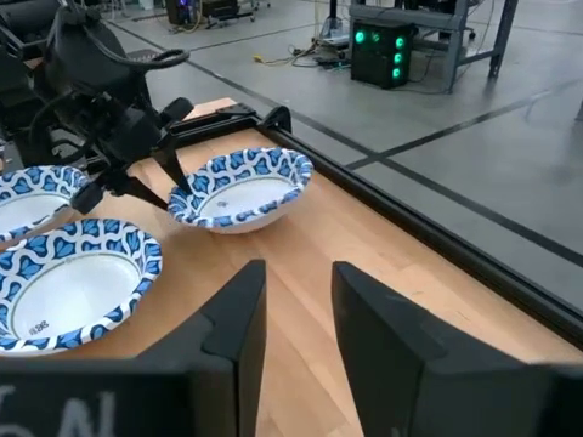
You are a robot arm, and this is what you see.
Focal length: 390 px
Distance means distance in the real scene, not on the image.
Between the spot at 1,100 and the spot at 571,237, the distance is 2.32 metres.
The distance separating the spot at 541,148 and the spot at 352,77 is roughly 2.13 metres.
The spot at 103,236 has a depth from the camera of 0.44 metres.
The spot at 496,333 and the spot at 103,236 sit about 0.41 metres from each other.
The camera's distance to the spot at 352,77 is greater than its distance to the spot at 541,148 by 1.52 metres.
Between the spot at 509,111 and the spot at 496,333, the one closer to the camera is the spot at 496,333.
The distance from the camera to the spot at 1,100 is 0.50 metres.
